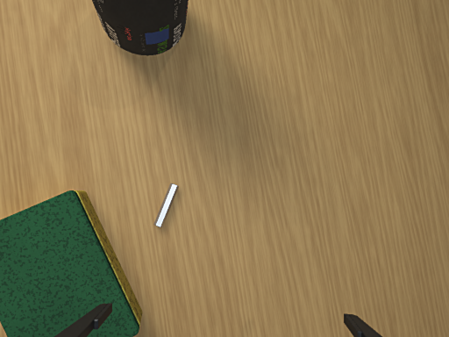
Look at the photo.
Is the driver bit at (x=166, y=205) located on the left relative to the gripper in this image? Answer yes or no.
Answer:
Yes.
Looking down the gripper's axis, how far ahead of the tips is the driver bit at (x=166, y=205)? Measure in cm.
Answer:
7.9 cm.
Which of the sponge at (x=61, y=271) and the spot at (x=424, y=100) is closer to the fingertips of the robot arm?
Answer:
The sponge at (x=61, y=271).
